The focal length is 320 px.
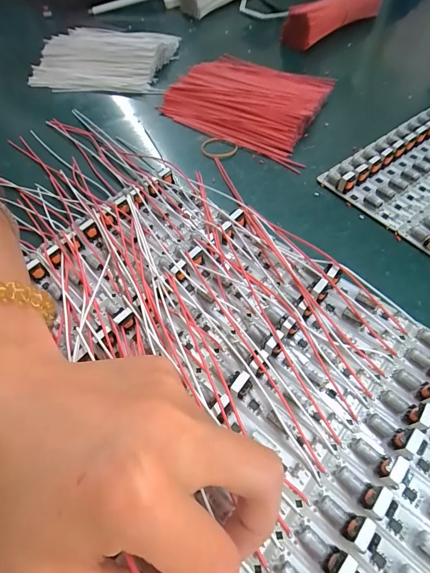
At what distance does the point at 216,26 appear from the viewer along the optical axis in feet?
1.444

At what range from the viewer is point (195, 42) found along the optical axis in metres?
0.432

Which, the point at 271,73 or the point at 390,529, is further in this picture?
the point at 271,73

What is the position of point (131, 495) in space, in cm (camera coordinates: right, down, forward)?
(-2.1, 5.4, 8.2)

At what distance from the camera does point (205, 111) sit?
0.317 meters

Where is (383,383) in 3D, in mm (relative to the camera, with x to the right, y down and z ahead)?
(90, 52, 170)

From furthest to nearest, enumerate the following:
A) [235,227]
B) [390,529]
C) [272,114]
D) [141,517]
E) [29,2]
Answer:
1. [29,2]
2. [272,114]
3. [235,227]
4. [390,529]
5. [141,517]

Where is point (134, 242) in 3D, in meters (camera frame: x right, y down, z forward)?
(-0.057, -0.031, 0.224)

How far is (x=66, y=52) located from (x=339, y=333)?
462 mm

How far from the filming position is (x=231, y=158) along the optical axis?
285 mm

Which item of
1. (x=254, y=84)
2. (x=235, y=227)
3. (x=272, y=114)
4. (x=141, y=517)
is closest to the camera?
(x=141, y=517)

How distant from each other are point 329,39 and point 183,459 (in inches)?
20.04

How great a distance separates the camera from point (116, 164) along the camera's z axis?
28.1 centimetres

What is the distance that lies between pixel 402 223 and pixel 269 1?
0.478 m

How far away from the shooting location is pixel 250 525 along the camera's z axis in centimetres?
11.8

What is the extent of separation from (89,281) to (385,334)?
0.185 m

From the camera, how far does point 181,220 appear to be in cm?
23.6

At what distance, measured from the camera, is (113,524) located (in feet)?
0.266

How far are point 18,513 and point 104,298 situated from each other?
0.438ft

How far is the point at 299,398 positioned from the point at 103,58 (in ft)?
1.385

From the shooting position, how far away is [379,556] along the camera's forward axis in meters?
0.132

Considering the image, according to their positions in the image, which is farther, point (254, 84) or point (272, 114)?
point (254, 84)

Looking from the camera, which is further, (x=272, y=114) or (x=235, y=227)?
(x=272, y=114)
